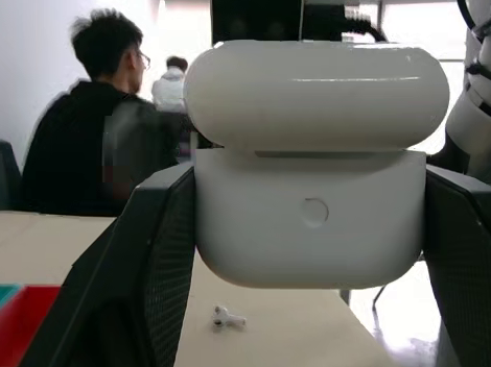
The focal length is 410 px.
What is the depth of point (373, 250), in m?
0.087
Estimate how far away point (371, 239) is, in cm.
8.7
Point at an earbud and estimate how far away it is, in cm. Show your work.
Position in the image: (223, 318)
Edges: (213, 316), (240, 316)
Span in the image = 240 − 213 = 27 px
Physical span ≈ 2.5 cm
Distance from the camera = focal length × physical span ÷ span in the image = 410 × 2.5 ÷ 27 = 38.0 cm
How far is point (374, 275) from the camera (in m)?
0.087
